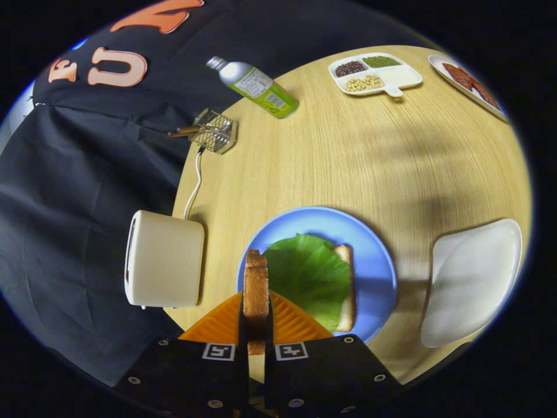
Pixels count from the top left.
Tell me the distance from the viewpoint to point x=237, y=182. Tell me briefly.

Somewhere near 15.2 in.

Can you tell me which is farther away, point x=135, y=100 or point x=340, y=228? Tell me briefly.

Point x=135, y=100 sits farther back.

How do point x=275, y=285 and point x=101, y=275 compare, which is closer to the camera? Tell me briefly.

Point x=275, y=285 is in front.

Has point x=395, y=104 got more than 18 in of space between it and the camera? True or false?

false

